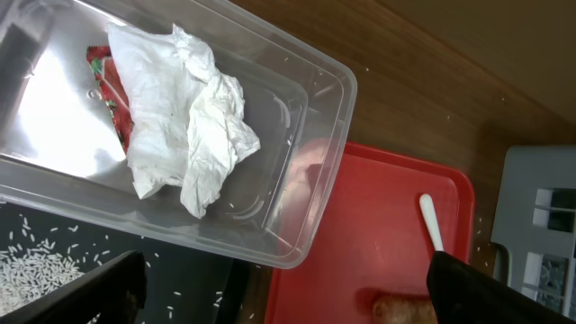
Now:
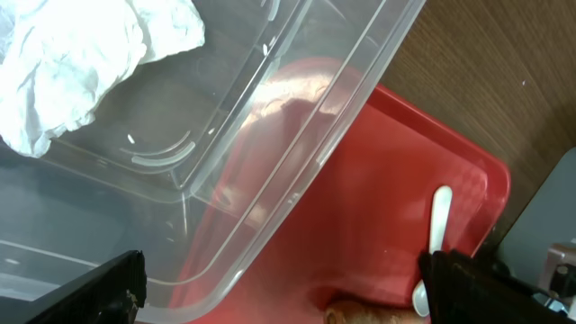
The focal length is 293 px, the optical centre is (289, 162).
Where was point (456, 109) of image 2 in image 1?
[410, 144]
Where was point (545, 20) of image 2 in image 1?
[443, 81]
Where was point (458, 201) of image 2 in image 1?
[439, 203]
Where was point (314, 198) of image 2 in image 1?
[339, 221]
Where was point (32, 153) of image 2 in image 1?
[199, 216]
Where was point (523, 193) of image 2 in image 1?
[488, 187]
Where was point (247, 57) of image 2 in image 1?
[280, 148]
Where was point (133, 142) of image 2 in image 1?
[233, 207]
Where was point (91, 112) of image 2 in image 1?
[219, 192]
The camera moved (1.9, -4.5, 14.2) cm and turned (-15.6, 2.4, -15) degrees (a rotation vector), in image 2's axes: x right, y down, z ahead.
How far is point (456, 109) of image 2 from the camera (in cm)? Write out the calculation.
Match in image 1: (410, 144)
Lens distortion: small
Corrected for the turn = (410, 144) rotated by (15.6, -2.4, 15) degrees = (412, 95)
Shift in x = 412 - 456 = -44 px
Pixels from centre = 412 - 289 = 123 px
Depth = (focal length * move right - pixels from centre * move ahead) / shift = (293 * 1.9 - 123 * 14.2) / (-44) = (556.7 - 1746.6) / (-44) = -1189.9 / (-44) = 27.0 cm
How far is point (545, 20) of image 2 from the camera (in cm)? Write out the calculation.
Match in image 1: (443, 81)
Lens distortion: small
Corrected for the turn = (443, 81) rotated by (15.6, -2.4, 15) degrees = (470, 37)
Shift in x = 470 - 545 = -75 px
Pixels from centre = 470 - 289 = 181 px
Depth = (focal length * move right - pixels from centre * move ahead) / shift = (293 * 1.9 - 181 * 14.2) / (-75) = (556.7 - 2570.2) / (-75) = -2013.5 / (-75) = 26.8 cm
